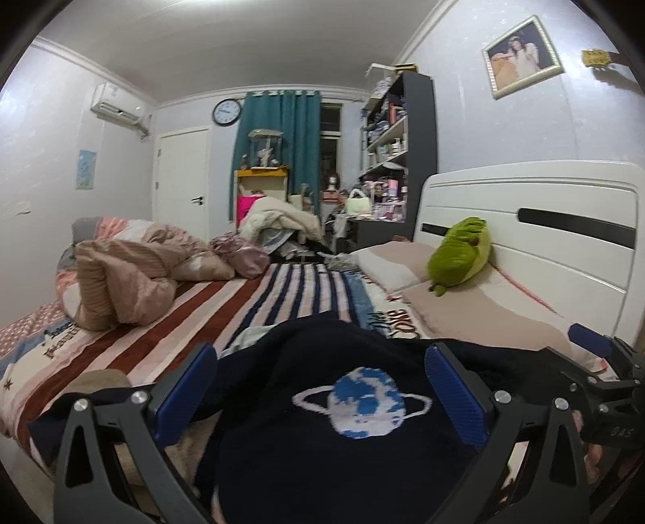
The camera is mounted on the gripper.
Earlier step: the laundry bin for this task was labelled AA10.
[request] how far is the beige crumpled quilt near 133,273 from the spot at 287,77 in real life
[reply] Approx. 3.0 meters
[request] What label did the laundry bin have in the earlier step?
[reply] The laundry bin was labelled AA10.
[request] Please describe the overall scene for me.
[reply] This is a bedroom with a white-headboard bed covered in striped bedding, pillows and a bunched-up quilt, with a dark garment spread out in front. Two black gripper arms with blue pads reach in from the bottom of the view. Behind the bed are a tall shelf, a teal curtain, a white door, a wall clock and an air conditioner.
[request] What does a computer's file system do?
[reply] A file system organises how data is stored, named and found on a storage drive.
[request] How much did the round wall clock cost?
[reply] I can't tell the clock's price from a photo.
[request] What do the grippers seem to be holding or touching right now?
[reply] The grippers are at the dark garment lying on the bed, but I can't tell for sure whether they have a firm hold on it.
